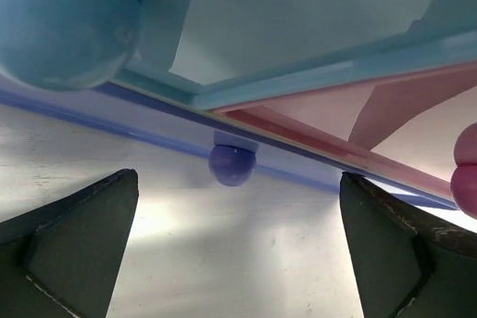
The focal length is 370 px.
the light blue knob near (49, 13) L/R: left
